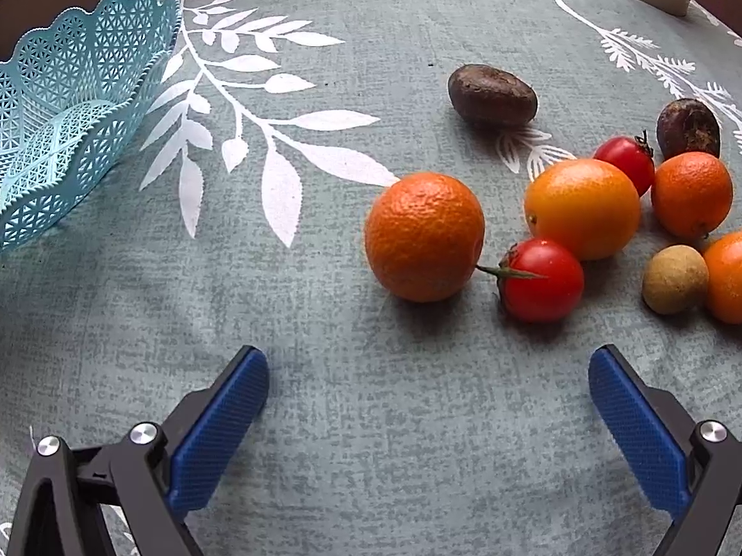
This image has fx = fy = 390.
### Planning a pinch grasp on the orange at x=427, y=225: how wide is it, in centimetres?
3.5 cm

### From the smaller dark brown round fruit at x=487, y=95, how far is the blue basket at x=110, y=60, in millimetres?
253 mm

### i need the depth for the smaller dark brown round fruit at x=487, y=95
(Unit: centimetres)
16.2 cm

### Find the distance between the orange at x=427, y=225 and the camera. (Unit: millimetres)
107 mm

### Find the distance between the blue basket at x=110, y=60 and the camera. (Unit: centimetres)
18.6 cm

